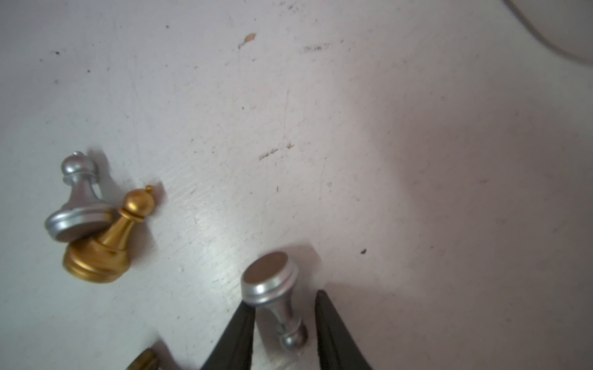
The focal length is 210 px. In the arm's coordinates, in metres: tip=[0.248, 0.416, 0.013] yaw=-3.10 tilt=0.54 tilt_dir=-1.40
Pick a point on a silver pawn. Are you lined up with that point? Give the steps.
Silver pawn: at (273, 285)
Where the gripper would land: (287, 302)
Gap right in the picture ≈ -0.004 m
Gap up in the picture ≈ 0.012 m
Picture right, in the arm's axes = (cos(yaw), sin(yaw)) = (cos(-3.10), sin(-3.10)) = (-0.999, -0.042)
Picture up, in the arm's axes = (-sin(yaw), cos(yaw)) = (0.042, -0.999)
Move = gap right × picture right + gap up × picture up = -0.004 × (-0.999, -0.042) + 0.012 × (0.042, -0.999) = (0.005, -0.012) m
New position = tip + move = (0.248, 0.416) + (0.005, -0.012) = (0.253, 0.404) m
Distance to move = √(0.005² + (-0.012)²) = 0.013 m
Lined up (within 0.02 m)? 0.013 < 0.02, so yes
